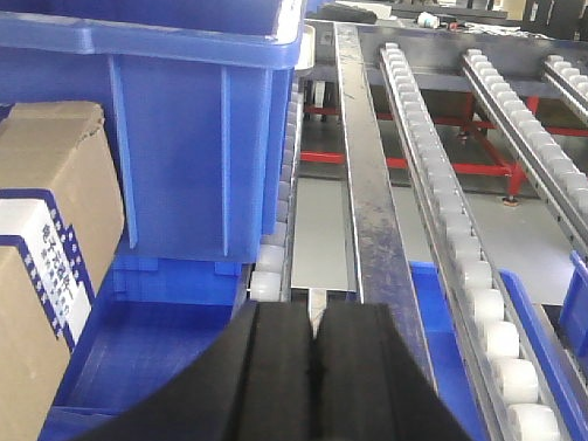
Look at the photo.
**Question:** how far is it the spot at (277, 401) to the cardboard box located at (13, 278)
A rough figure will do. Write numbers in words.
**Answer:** one hundred ninety-nine millimetres

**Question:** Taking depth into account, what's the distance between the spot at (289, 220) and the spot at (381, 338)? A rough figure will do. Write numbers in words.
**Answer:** four hundred seventeen millimetres

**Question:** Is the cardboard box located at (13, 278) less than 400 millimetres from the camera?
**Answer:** yes

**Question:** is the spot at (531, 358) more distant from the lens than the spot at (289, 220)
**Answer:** no

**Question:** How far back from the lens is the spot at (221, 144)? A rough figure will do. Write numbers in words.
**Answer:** three hundred fifty-five millimetres

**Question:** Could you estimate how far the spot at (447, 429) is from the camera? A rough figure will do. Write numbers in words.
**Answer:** seventy-eight millimetres

